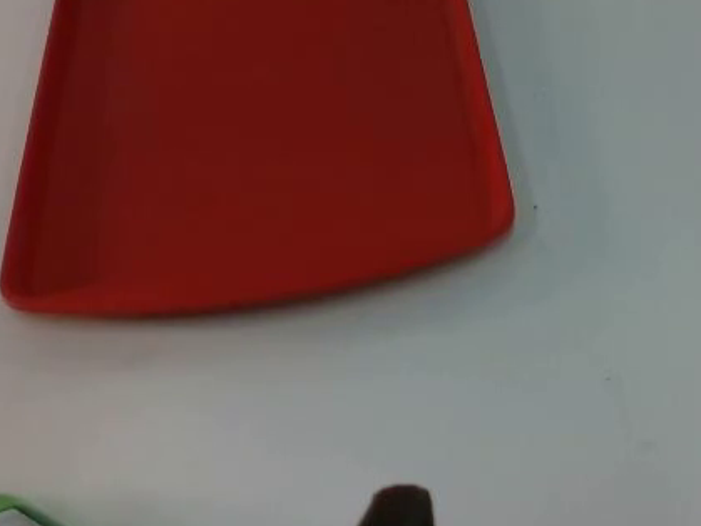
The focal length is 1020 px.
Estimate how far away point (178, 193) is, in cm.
55.0
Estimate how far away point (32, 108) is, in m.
0.585
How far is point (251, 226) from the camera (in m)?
0.530
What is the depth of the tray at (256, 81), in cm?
57.8
